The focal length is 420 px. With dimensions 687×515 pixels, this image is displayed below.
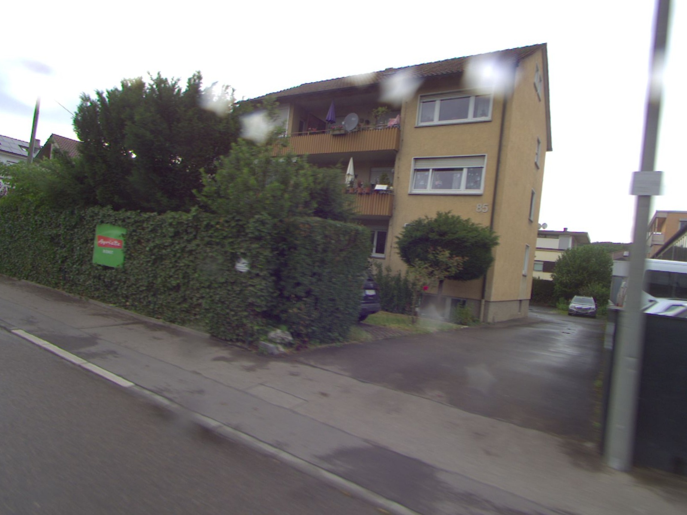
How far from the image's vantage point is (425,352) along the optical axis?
796 centimetres

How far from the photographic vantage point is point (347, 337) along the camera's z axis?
7881mm

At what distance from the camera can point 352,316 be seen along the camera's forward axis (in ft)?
25.8

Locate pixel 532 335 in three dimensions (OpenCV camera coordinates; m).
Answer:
(6.33, 2.51, 14.16)

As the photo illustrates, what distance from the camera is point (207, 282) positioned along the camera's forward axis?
6878mm

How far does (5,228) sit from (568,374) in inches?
547

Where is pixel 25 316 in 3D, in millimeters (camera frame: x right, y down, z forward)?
(-5365, 951, 7107)

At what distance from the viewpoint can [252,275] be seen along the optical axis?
20.9 ft

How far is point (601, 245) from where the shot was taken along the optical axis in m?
39.8

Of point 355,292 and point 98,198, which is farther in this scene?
point 98,198

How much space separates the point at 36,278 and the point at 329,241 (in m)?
8.10

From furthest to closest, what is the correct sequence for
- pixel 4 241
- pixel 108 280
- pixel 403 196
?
pixel 403 196
pixel 4 241
pixel 108 280

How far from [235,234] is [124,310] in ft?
10.6

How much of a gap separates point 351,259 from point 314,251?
0.99 m

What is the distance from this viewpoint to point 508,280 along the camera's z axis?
60.3 feet

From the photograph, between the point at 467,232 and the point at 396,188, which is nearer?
the point at 467,232

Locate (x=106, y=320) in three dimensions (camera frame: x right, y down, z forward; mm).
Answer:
(-4162, 1064, 7404)

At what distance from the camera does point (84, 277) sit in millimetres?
9130

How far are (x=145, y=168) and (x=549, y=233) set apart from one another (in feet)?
171

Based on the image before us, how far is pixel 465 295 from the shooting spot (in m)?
16.6

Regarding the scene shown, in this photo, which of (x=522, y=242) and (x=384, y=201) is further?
(x=522, y=242)

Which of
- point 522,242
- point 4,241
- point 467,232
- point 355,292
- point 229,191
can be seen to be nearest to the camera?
point 229,191

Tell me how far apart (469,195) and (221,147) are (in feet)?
36.6
